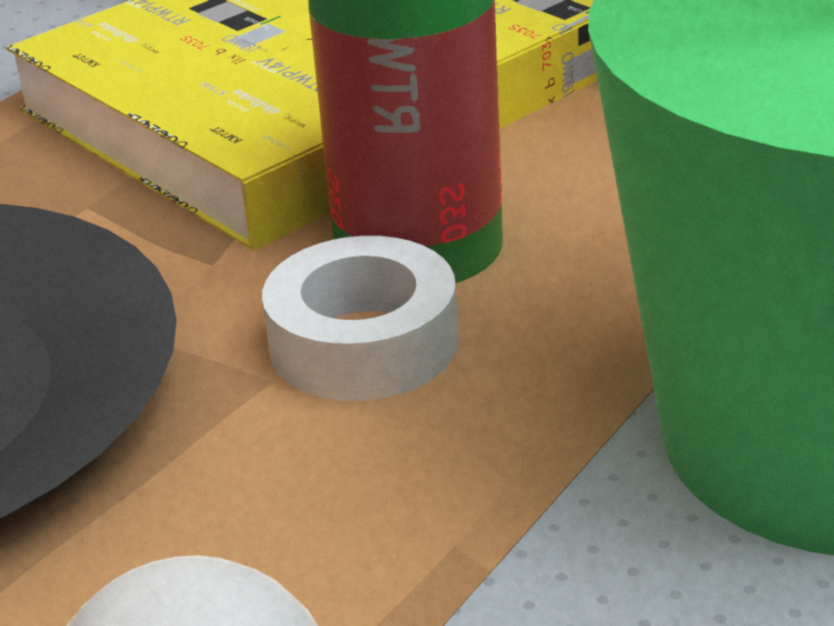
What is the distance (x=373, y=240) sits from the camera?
0.46m

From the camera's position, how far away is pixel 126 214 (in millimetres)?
519

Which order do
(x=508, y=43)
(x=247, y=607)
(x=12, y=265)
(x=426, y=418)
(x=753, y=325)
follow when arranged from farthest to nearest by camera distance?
1. (x=508, y=43)
2. (x=12, y=265)
3. (x=426, y=418)
4. (x=753, y=325)
5. (x=247, y=607)

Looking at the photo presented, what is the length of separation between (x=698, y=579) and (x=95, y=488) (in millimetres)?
152

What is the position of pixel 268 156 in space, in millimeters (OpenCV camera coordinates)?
(-46, -48, 493)

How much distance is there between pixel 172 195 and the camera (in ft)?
1.72

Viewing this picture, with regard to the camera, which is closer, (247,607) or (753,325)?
(247,607)

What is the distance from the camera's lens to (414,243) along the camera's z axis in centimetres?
45.8

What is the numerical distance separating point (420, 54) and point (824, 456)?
6.14 inches

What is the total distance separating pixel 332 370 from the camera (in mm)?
425

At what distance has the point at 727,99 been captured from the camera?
1.033ft

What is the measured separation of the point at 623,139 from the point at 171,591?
0.13 m

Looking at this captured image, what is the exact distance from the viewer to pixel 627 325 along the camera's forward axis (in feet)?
1.48

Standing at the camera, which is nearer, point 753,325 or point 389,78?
point 753,325

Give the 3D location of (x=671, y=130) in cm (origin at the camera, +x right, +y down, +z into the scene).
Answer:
(5.0, -3.6, 31.6)

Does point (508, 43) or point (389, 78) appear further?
point (508, 43)

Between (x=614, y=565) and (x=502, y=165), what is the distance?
19.2 cm

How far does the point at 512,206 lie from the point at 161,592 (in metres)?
0.24

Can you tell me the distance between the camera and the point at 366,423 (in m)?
0.42

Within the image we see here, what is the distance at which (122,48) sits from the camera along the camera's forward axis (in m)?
0.56

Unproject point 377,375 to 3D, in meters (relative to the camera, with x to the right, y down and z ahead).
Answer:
(-0.010, 0.016, 0.426)

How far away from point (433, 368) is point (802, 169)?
15.7cm

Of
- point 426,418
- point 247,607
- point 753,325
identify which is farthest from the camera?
point 426,418
